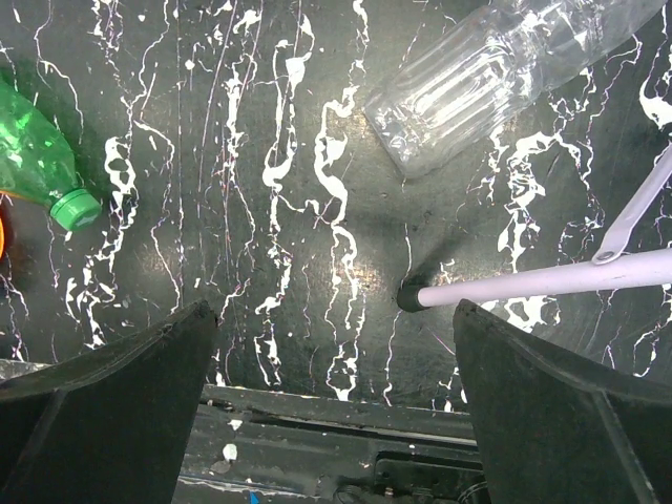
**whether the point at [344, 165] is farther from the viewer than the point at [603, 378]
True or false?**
true

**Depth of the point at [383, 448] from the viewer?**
around 34.3cm

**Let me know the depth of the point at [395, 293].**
around 31.5cm

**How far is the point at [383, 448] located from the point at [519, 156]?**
around 25.3cm

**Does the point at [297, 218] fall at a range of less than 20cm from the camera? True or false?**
false

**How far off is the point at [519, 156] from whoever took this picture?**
around 28.4cm

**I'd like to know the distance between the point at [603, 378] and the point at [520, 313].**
around 24.2cm

